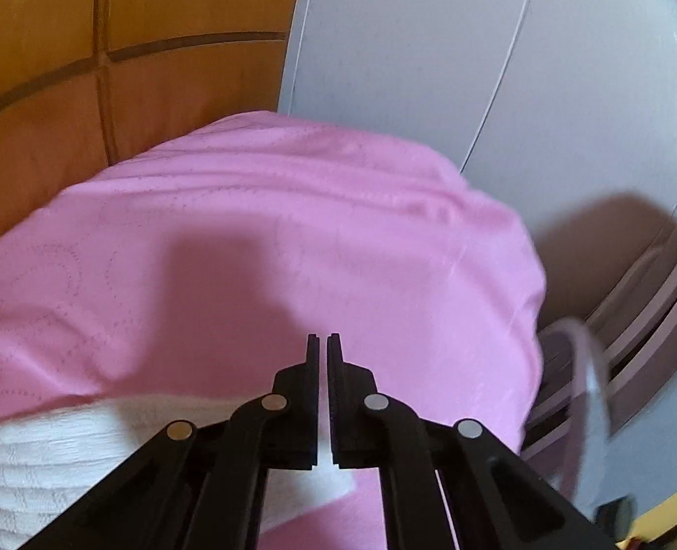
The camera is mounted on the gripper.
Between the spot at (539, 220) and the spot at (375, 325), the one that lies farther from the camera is the spot at (539, 220).
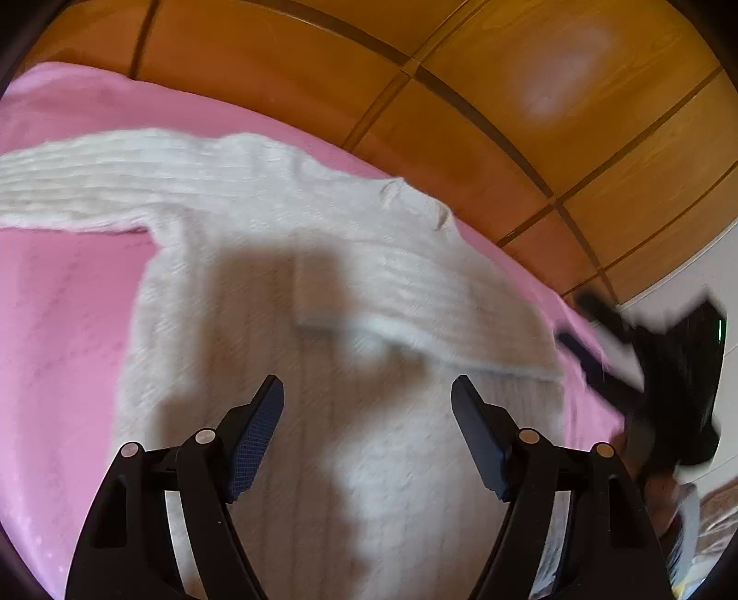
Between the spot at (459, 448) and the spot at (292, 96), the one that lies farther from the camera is the spot at (292, 96).
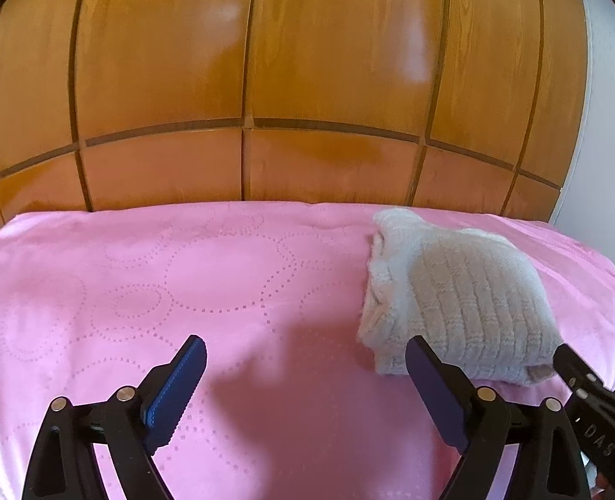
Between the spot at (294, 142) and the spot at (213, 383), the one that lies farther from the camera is the spot at (294, 142).
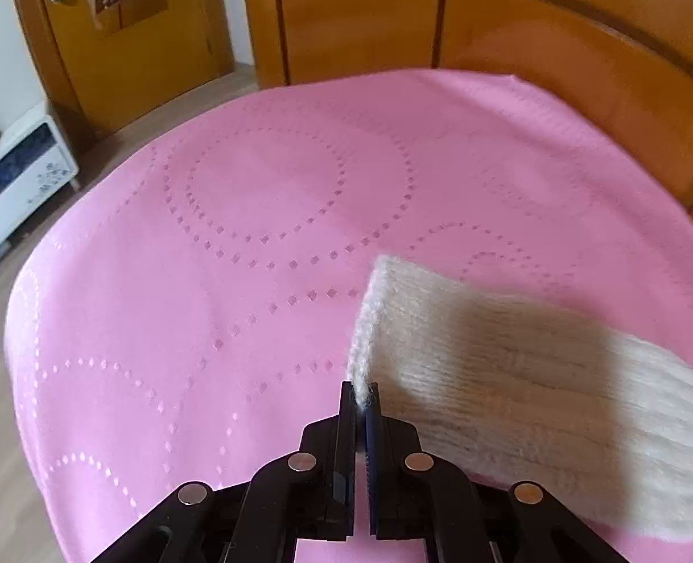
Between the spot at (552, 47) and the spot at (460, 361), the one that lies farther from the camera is the spot at (552, 47).
